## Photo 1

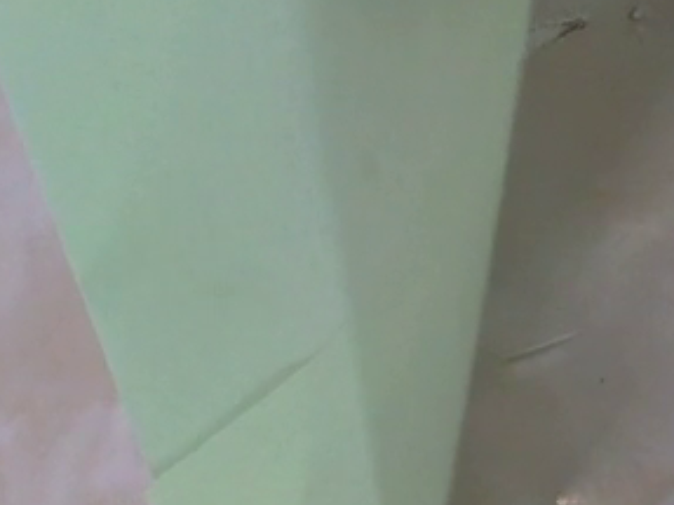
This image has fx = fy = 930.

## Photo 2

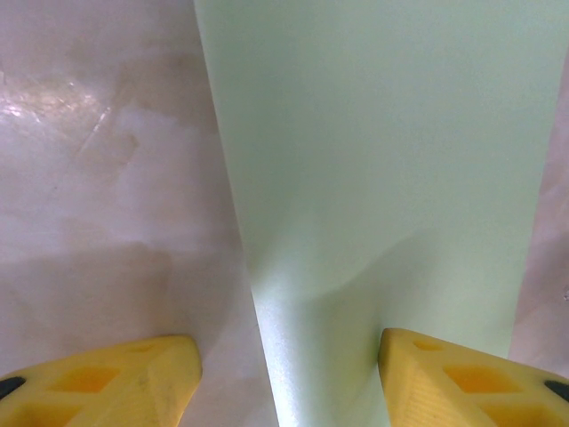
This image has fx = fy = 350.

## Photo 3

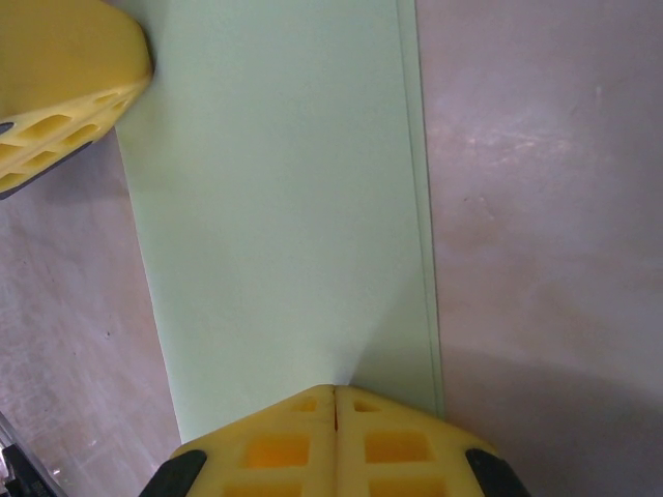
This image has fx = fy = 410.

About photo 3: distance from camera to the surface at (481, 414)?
7.2 cm
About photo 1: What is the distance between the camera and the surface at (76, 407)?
13.8 cm
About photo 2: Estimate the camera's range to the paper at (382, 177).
8.3 cm
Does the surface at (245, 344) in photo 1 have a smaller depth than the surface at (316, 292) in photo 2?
No
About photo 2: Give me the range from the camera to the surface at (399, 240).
9.2 cm
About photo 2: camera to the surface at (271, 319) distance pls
9.0 cm
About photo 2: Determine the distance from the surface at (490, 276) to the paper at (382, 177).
5.6 cm
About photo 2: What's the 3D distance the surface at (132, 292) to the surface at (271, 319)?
3.5 cm
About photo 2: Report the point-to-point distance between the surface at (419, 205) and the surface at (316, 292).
3.5 cm
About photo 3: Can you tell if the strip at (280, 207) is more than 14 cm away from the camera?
No
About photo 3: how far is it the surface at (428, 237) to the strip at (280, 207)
3.5 cm
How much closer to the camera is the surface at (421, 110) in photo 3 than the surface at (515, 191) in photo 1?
5.8 cm
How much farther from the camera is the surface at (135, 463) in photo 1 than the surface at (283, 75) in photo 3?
5.3 cm
